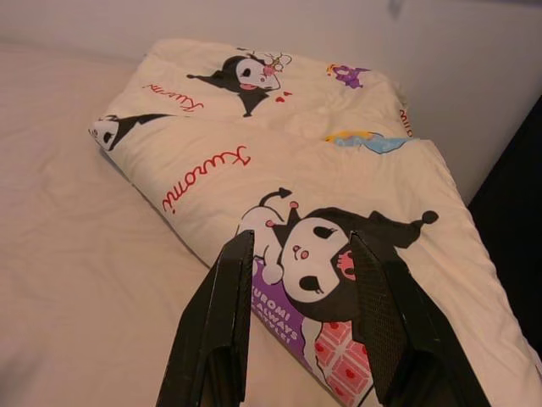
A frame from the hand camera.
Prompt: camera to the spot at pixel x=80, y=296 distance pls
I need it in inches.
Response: Approx. 16.0 in

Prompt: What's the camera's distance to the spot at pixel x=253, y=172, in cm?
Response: Approx. 46.1 cm

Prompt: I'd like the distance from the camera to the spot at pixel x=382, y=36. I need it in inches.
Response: Approx. 32.9 in

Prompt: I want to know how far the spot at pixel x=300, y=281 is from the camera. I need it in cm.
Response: Approx. 35.6 cm

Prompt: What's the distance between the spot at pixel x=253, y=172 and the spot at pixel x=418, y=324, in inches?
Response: Approx. 15.7 in

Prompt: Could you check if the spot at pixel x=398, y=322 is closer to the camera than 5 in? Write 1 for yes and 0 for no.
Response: 1

